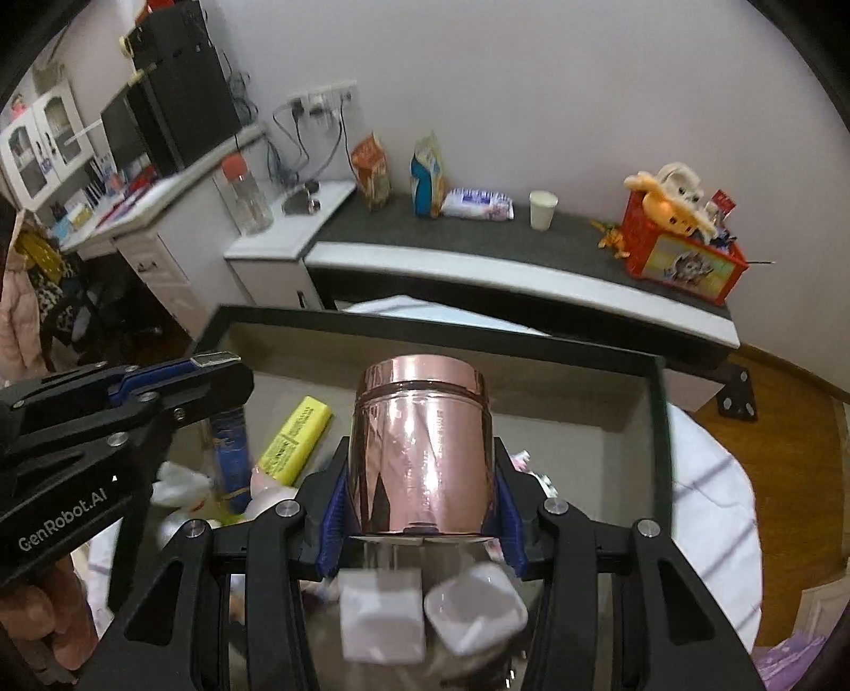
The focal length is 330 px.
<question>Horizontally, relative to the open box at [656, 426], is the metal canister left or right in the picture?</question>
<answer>Left</answer>
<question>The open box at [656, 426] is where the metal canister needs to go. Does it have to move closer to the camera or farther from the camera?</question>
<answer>Farther</answer>
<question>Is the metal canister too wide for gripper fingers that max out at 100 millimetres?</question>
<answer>No</answer>
